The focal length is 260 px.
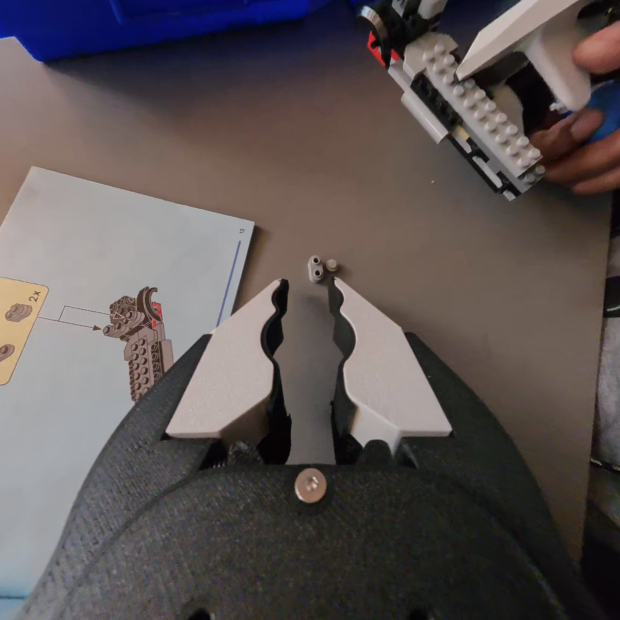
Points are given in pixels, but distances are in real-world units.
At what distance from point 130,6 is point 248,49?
0.08 metres

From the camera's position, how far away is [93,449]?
126 mm

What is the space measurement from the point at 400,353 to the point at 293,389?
0.08 m

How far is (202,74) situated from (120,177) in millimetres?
96

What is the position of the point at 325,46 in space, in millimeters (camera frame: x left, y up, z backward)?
(-13, 208, -205)

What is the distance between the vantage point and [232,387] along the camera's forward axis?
7.5cm

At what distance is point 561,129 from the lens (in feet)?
0.55

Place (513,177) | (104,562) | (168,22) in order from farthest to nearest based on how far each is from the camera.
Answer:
(168,22) > (513,177) > (104,562)

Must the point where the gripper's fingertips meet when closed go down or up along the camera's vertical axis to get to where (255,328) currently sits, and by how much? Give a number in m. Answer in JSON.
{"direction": "down", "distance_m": 0.023}

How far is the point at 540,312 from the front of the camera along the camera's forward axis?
0.624 feet

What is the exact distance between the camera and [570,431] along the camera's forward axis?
17.5 cm

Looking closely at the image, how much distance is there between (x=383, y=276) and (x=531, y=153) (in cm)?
9.3

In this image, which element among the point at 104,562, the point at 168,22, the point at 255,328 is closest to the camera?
the point at 104,562

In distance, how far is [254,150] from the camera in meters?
0.18

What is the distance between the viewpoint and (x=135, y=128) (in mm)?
164

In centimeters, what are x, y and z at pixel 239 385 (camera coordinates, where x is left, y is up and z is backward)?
(2.0, -2.2, -7.5)

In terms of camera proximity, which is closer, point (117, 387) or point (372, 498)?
point (372, 498)

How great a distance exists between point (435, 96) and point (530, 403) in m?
0.20

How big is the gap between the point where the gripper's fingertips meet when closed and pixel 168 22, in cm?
18.6

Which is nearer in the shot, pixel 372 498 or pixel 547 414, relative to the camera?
pixel 372 498

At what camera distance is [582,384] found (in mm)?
184

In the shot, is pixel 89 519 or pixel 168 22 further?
pixel 168 22

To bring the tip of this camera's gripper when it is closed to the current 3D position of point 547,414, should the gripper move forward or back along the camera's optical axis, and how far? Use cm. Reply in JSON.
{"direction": "forward", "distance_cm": 2.2}

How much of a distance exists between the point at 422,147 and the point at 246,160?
0.445ft

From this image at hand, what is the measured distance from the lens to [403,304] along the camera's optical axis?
173mm

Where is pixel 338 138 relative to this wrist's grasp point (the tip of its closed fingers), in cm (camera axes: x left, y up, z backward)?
(-2.1, 10.9, -3.8)

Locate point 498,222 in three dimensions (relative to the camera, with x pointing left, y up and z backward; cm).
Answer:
(-14.5, 6.7, -20.0)
